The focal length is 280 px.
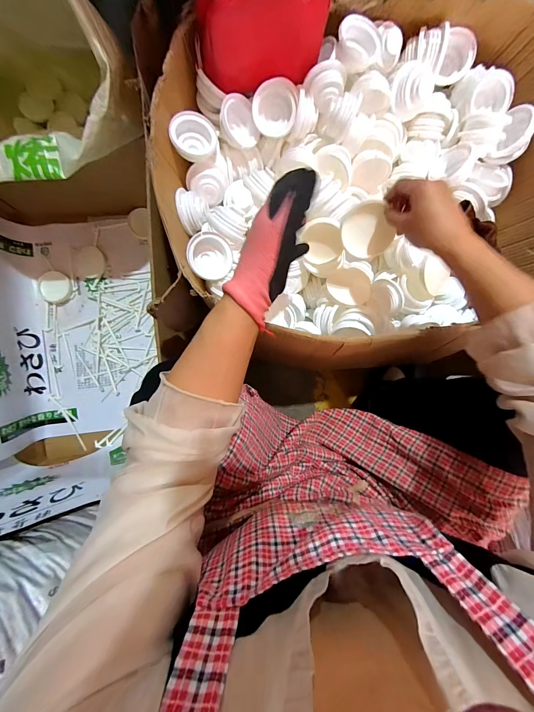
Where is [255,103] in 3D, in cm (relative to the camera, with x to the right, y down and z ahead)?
(-1.9, -41.1, 46.1)

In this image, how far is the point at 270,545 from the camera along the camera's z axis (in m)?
0.253

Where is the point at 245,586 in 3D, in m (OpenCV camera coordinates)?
(-0.016, 0.171, 0.210)

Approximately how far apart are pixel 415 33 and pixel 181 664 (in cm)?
80.7

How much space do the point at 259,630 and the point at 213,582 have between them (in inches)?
2.32

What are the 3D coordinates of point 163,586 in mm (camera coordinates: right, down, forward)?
(-74, 164, 201)

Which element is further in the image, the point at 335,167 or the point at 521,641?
the point at 335,167

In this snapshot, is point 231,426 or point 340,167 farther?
point 340,167

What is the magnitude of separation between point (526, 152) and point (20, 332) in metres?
1.165

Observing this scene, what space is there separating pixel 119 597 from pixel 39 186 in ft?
2.834

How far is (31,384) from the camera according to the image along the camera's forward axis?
28.97 inches

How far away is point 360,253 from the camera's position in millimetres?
448

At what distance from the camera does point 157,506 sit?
0.240 metres

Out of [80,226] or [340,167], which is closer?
[340,167]

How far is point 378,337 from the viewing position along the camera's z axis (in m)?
0.415

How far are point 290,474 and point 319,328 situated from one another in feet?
0.878

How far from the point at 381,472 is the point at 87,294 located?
32.61 inches

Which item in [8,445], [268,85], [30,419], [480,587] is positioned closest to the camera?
[480,587]

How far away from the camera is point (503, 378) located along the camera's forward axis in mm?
310

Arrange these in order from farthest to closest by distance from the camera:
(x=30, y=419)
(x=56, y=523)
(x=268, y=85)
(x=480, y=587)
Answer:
1. (x=30, y=419)
2. (x=56, y=523)
3. (x=268, y=85)
4. (x=480, y=587)

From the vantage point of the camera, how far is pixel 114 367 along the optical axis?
76.9 centimetres

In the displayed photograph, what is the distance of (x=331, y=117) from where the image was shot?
0.453 meters

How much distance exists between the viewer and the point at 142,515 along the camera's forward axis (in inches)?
9.03
